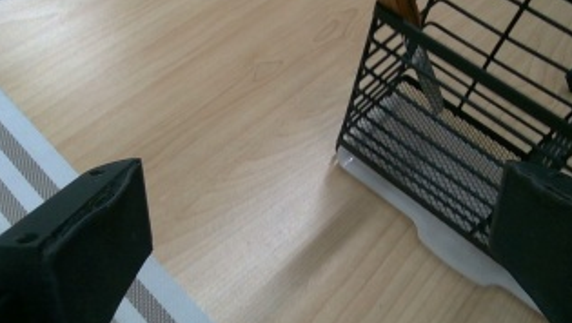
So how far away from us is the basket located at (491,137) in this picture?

~11.0 inches.

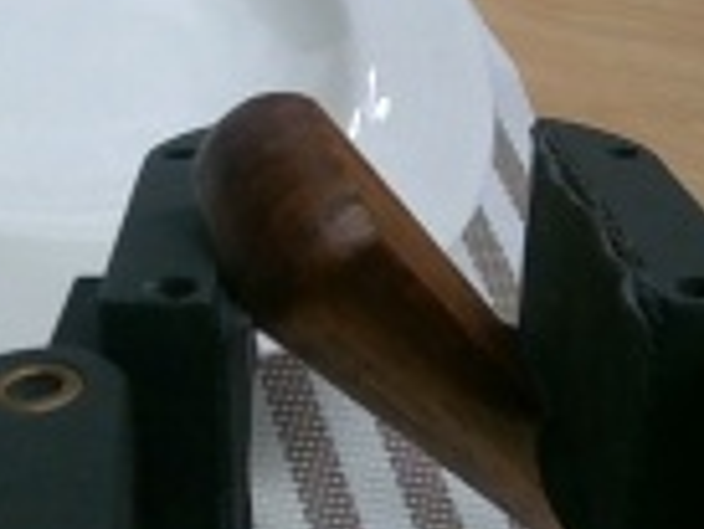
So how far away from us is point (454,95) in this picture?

~9.5 inches.

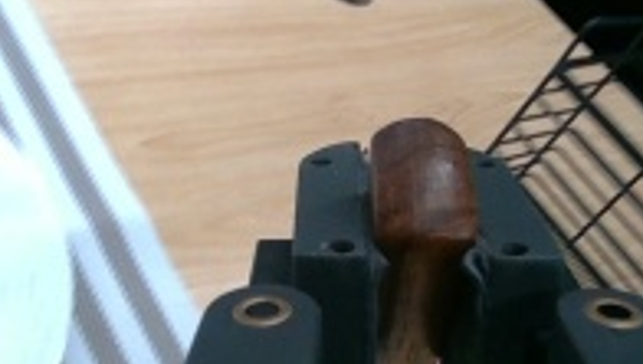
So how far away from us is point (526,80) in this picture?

~22.2 inches.

